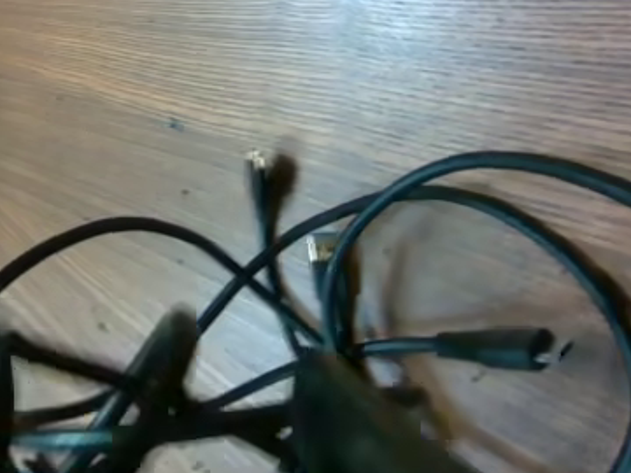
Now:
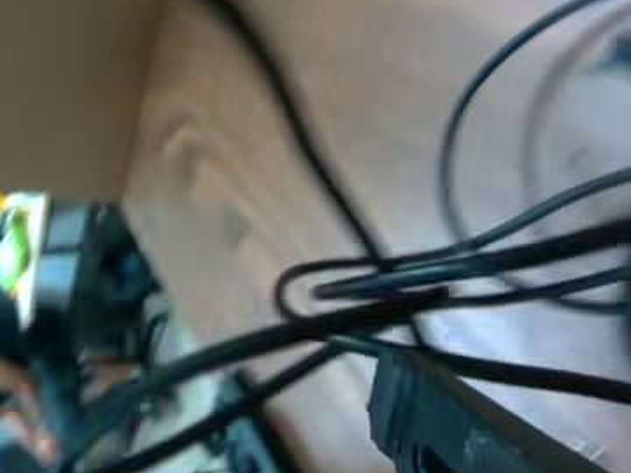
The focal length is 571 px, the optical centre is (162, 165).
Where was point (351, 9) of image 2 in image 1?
[30, 100]
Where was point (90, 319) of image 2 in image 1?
out of view
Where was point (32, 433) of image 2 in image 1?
out of view
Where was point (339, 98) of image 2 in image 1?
[42, 179]
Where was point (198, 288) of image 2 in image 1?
out of view
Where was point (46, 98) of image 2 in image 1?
out of view
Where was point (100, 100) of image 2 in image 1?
out of view
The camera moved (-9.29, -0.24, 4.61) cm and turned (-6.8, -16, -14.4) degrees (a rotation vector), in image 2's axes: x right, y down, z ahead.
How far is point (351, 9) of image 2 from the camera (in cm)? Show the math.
Match in image 1: (30, 100)
Lens distortion: small
Without the rotation = (30, 100) rotated by (6.8, 16, 14.4) degrees = (218, 21)
Shift in x = 218 - 351 = -133 px
Pixels from centre = 218 - 162 = 56 px
Depth = (focal length * move right - pixels from centre * move ahead) / shift = (571 * (-9.29) - 56 * 4.61) / (-133) = (-5304.59 - 258.16) / (-133) = -5562.75 / (-133) = 41.8 cm
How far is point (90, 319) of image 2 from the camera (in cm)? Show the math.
Match in image 1: out of view, so can't triangulate
Estimated depth: about 272.6 cm
